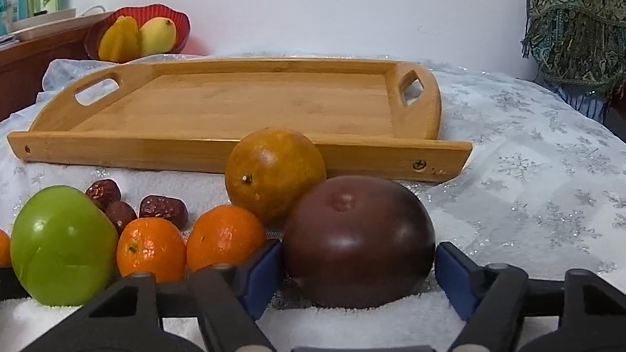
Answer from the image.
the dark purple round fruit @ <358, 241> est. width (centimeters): 5
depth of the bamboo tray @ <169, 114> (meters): 0.31
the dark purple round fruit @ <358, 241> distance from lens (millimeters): 120
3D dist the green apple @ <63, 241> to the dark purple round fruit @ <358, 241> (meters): 0.12
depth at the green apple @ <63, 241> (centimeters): 11
